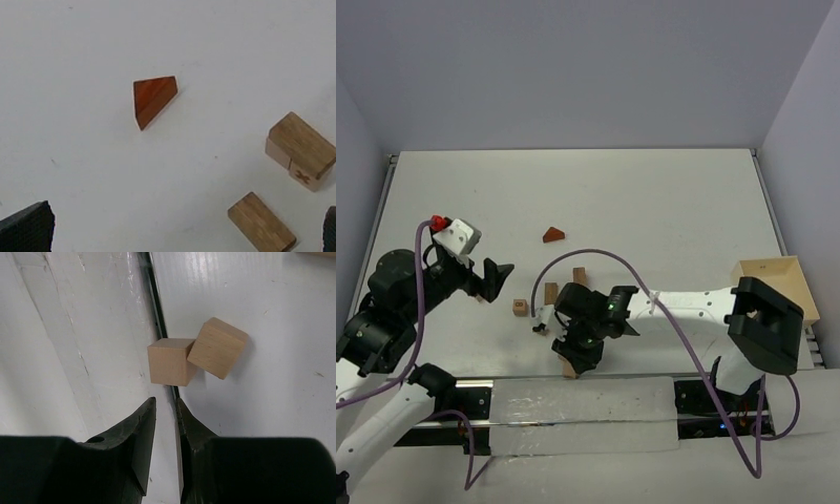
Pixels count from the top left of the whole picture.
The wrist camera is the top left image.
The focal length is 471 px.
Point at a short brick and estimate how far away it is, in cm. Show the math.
Position in the image: (262, 226)
Edge pixels: (247, 239), (275, 214)
Span in pixels = √((275 − 247)² + (239 − 214)²) = 38 px
True span ≈ 3.3 cm
Depth = focal length × true span ÷ span in pixels = 471 × 3.3 ÷ 38 = 40.9 cm
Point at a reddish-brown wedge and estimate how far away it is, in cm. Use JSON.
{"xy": [155, 99], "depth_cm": 46.9}
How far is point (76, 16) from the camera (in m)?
0.559
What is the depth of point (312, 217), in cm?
42.9
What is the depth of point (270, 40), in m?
0.523
